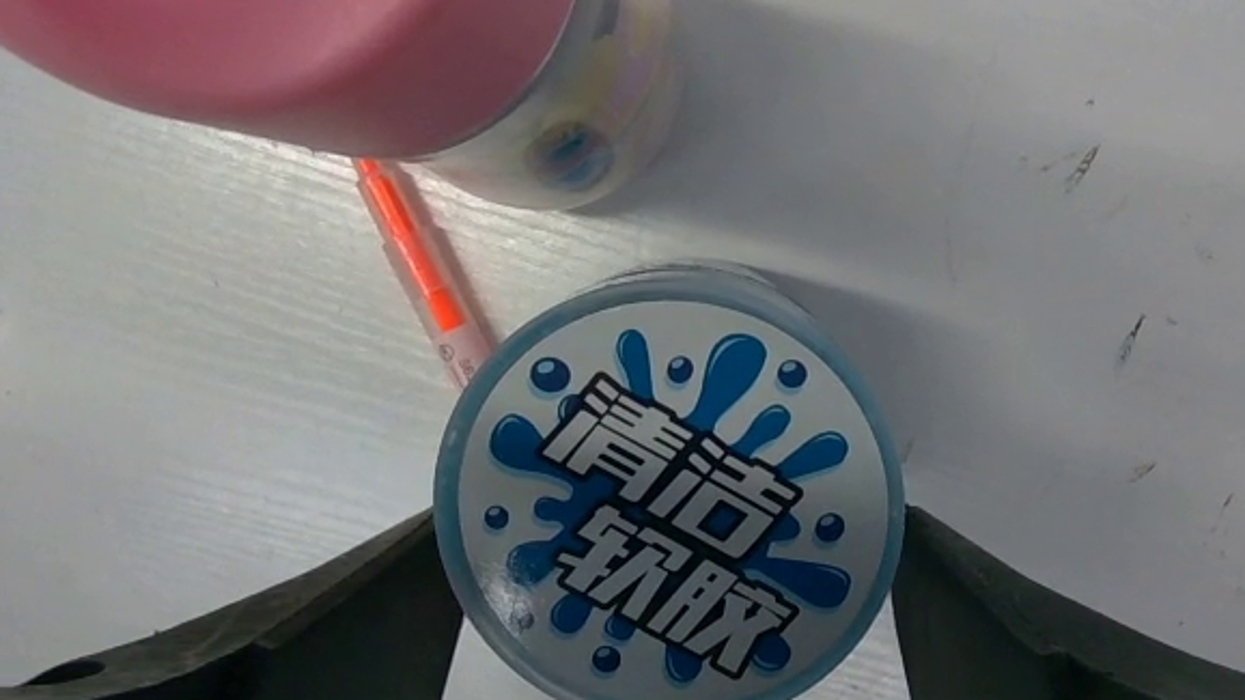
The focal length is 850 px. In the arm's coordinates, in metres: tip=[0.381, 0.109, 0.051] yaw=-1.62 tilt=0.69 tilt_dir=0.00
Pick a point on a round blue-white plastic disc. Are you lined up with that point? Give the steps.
Round blue-white plastic disc: at (670, 494)
Where the gripper would land, going straight down: (674, 524)
Offset right in the picture ≈ 0.002 m
Offset up in the picture ≈ 0.015 m
Picture right, in the arm's axes = (cos(yaw), sin(yaw)) = (cos(-1.62), sin(-1.62)) = (-0.049, -0.999)
Picture up, in the arm's axes = (-sin(yaw), cos(yaw)) = (0.999, -0.049)
Move = offset right * picture right + offset up * picture up = 0.002 * (-0.049, -0.999) + 0.015 * (0.999, -0.049) = (0.015, -0.003) m
New position = tip + move = (0.381, 0.109) + (0.015, -0.003) = (0.396, 0.106) m
Distance to move = sqrt(0.015^2 + (-0.003)^2) = 0.015 m
Lined up (within 0.02 m)? 0.015 < 0.02, so yes
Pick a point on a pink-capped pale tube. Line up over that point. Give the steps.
Pink-capped pale tube: at (326, 16)
Where the gripper would land, going straight down: (674, 524)
Offset right in the picture ≈ -0.014 m
Offset up in the picture ≈ 0.060 m
Picture right, in the arm's axes = (cos(yaw), sin(yaw)) = (cos(-1.62), sin(-1.62)) = (-0.049, -0.999)
Picture up, in the arm's axes = (-sin(yaw), cos(yaw)) = (0.999, -0.049)
Move = offset right * picture right + offset up * picture up = -0.014 * (-0.049, -0.999) + 0.060 * (0.999, -0.049) = (0.061, 0.011) m
New position = tip + move = (0.381, 0.109) + (0.061, 0.011) = (0.442, 0.120) m
Distance to move = sqrt(0.061^2 + 0.011^2) = 0.062 m
Already lined up (within 0.02 m)? 0.062 >= 0.02, so no
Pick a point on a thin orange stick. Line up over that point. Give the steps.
Thin orange stick: at (412, 253)
Where the gripper would land, going straight down: (674, 524)
Offset right in the picture ≈ -0.056 m
Offset up in the picture ≈ 0.047 m
Picture right, in the arm's axes = (cos(yaw), sin(yaw)) = (cos(-1.62), sin(-1.62)) = (-0.049, -0.999)
Picture up, in the arm's axes = (-sin(yaw), cos(yaw)) = (0.999, -0.049)
Move = offset right * picture right + offset up * picture up = -0.056 * (-0.049, -0.999) + 0.047 * (0.999, -0.049) = (0.050, 0.054) m
New position = tip + move = (0.381, 0.109) + (0.050, 0.054) = (0.431, 0.163) m
Distance to move = sqrt(0.050^2 + 0.054^2) = 0.074 m
Already lined up (within 0.02 m)? 0.074 >= 0.02, so no
